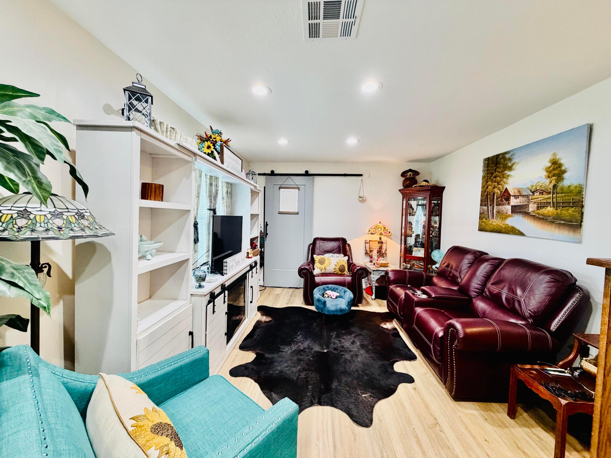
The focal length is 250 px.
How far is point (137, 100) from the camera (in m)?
1.332
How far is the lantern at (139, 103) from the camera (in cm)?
140.2
